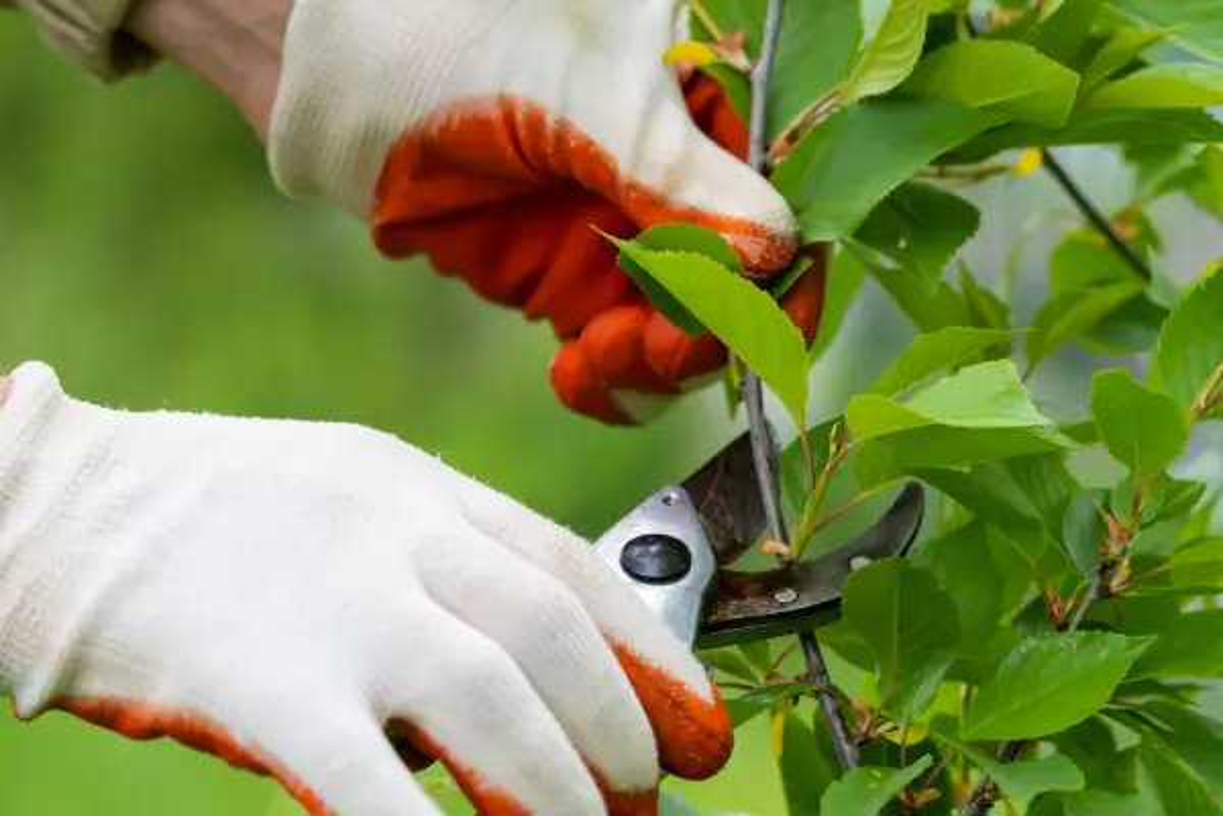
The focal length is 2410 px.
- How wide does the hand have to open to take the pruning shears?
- I'd put it at 56 mm.
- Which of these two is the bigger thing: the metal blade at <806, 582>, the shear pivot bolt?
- Looks like the metal blade.
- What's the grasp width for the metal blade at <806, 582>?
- It measures about 18 mm.
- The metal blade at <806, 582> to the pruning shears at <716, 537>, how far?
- 48 mm
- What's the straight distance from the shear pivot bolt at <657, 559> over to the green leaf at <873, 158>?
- About 123 mm.
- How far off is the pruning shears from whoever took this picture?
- The pruning shears sits about 685 mm away.
